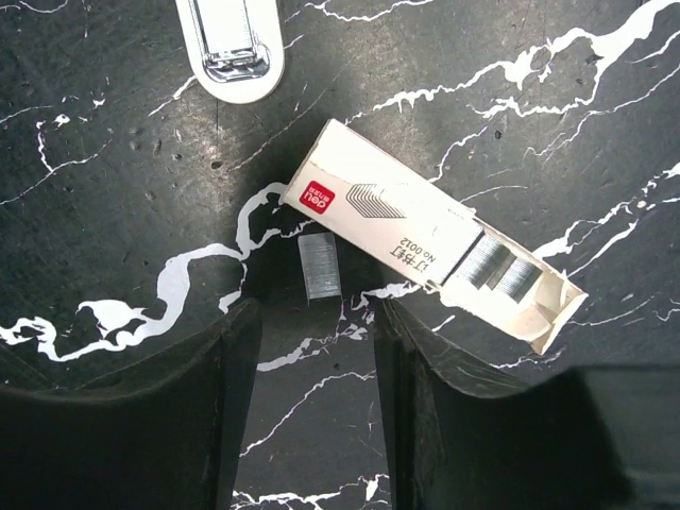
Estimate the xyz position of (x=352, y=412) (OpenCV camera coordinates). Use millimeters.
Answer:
(5, 65, 177)

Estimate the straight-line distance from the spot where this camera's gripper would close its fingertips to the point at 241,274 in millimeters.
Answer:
30

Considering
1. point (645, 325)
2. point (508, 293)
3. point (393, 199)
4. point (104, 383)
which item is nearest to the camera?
point (104, 383)

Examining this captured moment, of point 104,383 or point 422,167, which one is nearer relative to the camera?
point 104,383

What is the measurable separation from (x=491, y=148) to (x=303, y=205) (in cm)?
6.7

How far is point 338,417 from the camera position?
0.581 feet

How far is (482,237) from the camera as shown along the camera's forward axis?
0.467 feet

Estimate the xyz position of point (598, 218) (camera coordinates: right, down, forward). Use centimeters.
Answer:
(9.4, -1.5, 15.1)

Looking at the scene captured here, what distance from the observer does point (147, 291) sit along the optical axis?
153 millimetres

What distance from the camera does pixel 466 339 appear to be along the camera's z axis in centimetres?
16.7

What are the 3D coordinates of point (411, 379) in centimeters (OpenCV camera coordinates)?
(1.5, 2.5, 8.7)

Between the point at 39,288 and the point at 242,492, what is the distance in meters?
0.122

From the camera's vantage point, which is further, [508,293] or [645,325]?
[645,325]

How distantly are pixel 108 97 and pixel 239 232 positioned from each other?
0.191ft

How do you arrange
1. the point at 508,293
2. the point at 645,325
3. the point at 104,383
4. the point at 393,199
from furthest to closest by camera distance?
the point at 645,325
the point at 508,293
the point at 393,199
the point at 104,383

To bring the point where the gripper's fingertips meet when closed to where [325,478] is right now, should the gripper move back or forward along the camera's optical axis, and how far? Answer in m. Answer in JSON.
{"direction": "forward", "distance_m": 0.040}

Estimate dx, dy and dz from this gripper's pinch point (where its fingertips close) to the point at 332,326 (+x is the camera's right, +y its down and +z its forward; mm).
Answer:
(5, 9, 13)

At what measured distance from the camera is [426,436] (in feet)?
0.245

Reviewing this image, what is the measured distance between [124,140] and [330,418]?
0.432 ft

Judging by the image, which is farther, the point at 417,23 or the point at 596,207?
the point at 596,207

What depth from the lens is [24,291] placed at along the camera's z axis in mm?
151

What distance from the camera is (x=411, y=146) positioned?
13.9 centimetres

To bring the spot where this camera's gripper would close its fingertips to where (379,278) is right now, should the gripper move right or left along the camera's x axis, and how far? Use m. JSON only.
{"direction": "right", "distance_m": 0.023}

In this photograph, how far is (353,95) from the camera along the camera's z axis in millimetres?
133

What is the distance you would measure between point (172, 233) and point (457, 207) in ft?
0.318

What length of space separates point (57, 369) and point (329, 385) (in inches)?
4.23

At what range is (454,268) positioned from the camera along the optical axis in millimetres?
145
